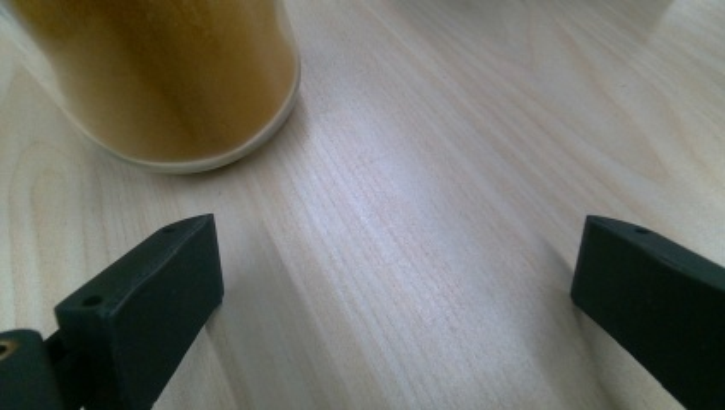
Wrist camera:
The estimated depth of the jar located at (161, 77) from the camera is 113 millimetres.
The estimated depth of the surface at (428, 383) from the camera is 112 millimetres.
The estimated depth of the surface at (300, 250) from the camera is 133 millimetres.
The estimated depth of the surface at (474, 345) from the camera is 117 millimetres.
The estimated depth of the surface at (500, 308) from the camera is 123 millimetres.
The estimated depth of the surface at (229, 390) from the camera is 111 millimetres.
